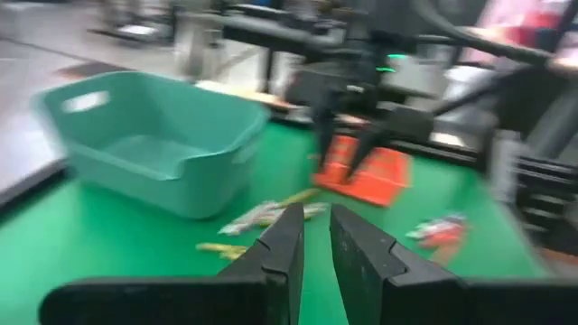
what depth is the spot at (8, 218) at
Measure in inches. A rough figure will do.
About 14 inches.
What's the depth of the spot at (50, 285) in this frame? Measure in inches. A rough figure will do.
11 inches, roughly.
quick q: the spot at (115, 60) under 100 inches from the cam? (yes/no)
no
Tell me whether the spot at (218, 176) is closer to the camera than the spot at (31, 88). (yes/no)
yes
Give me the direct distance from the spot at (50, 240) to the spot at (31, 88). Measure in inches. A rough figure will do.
The distance is about 114 inches.
